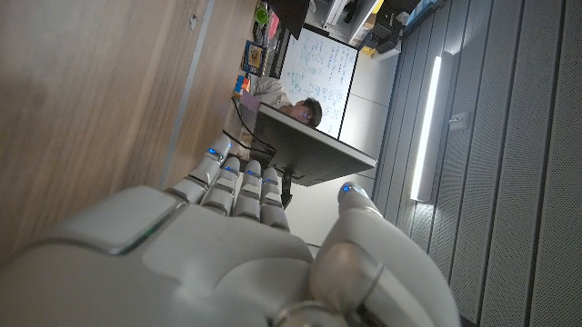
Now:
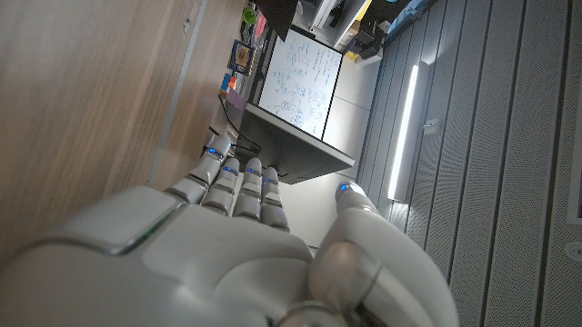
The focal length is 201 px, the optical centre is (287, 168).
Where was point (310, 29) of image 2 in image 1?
[324, 26]
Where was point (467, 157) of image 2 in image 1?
[502, 153]
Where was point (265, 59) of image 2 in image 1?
[278, 59]
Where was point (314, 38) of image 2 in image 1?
[327, 35]
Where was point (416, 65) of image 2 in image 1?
[438, 57]
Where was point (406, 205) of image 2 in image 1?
[431, 206]
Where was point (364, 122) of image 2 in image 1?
[382, 119]
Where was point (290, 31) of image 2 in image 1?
[303, 30]
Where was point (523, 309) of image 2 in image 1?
out of view
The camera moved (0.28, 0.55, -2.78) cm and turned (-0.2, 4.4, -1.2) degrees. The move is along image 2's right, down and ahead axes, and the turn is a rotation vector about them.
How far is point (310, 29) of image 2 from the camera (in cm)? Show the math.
Match in image 1: (324, 26)
Lens distortion: small, but non-square pixels can throw off triangulation
Estimated depth ≈ 235.5 cm
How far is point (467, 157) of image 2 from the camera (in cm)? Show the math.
Match in image 1: (502, 153)
Lens distortion: small
Corrected for the turn = (502, 153) rotated by (0.2, -4.4, 1.2) degrees = (472, 157)
Parallax in x = 472 - 467 = 5 px, too small to triangulate
Estimated depth ≈ 144.1 cm
